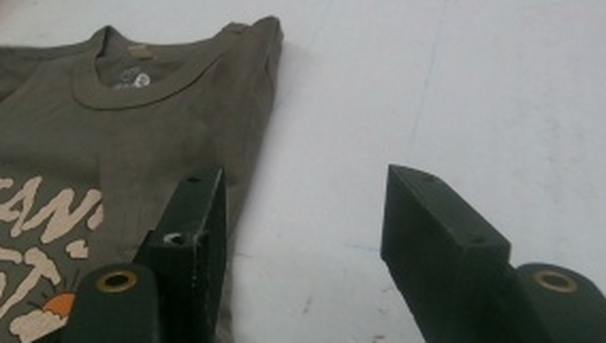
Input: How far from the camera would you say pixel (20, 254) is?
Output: 8.7 in.
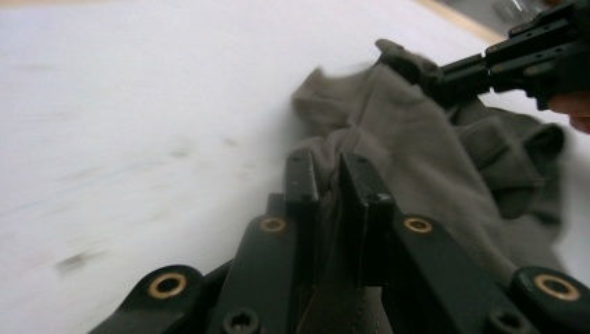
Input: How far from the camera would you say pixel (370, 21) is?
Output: 15.1 in.
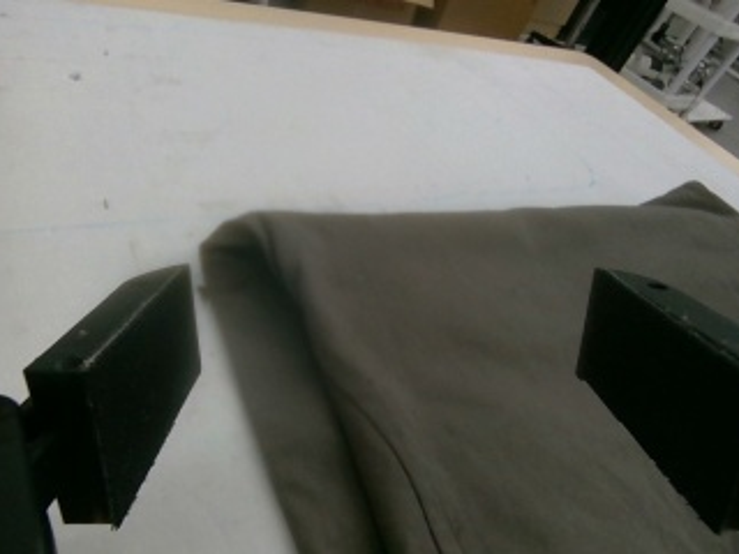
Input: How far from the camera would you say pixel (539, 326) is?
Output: 8.6 in.
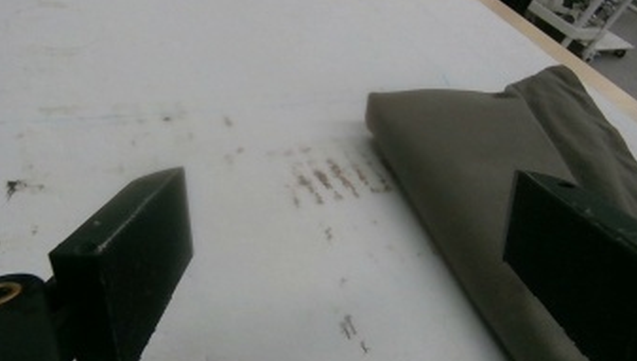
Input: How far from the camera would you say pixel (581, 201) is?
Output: 3.3 in.
